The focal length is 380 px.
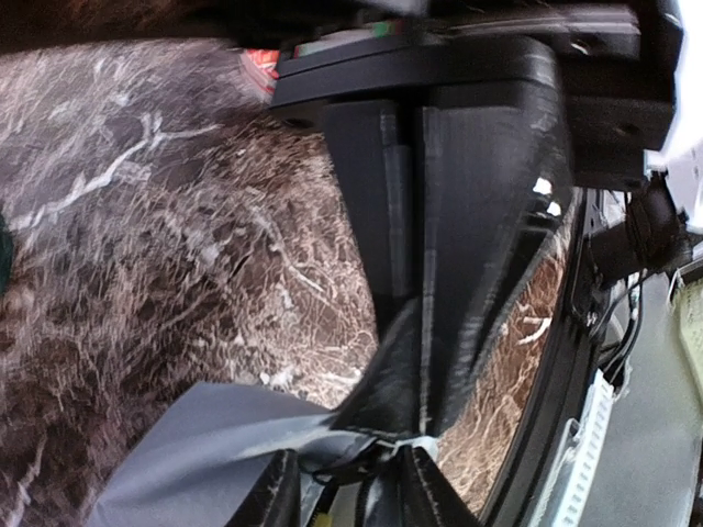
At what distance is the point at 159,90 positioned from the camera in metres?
0.232

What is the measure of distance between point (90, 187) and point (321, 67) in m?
0.182

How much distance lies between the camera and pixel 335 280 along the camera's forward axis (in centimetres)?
23.3

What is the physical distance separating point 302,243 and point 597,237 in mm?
329

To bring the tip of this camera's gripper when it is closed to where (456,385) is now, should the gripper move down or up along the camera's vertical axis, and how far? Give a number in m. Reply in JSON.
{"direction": "up", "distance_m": 0.026}

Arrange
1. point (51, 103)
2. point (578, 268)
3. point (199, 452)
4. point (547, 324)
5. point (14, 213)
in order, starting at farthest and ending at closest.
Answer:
point (578, 268) > point (547, 324) > point (51, 103) > point (14, 213) > point (199, 452)

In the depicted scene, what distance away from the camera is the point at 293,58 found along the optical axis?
0.087 meters

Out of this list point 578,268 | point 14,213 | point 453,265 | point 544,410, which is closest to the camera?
point 453,265

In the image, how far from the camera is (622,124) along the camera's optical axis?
2.59 inches

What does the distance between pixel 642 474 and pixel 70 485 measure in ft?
1.732

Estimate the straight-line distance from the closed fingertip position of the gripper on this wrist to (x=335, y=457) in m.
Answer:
0.011

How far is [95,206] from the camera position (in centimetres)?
18.6

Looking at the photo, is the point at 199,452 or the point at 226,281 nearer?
the point at 199,452

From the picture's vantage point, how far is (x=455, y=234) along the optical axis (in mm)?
68

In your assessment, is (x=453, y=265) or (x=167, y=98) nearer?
(x=453, y=265)

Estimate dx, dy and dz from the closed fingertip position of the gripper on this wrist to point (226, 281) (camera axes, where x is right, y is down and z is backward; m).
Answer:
(-0.067, -0.045, -0.112)

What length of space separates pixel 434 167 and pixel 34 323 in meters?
0.203

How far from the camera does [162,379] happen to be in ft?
0.561

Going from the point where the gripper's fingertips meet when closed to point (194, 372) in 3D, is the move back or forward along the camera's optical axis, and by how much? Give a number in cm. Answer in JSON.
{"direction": "forward", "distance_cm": 8.7}

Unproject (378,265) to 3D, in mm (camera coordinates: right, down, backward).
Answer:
(8, 0, -80)

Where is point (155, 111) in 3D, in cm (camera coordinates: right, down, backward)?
(-12.9, -10.6, -22.5)

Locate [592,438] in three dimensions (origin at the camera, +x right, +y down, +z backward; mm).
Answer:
(237, 164, -276)

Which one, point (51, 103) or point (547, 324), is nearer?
point (51, 103)

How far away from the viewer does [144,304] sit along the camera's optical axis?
181 millimetres

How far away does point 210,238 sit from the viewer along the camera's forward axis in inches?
8.28

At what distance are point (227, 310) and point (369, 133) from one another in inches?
5.96

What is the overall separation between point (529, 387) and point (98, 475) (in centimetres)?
30.1
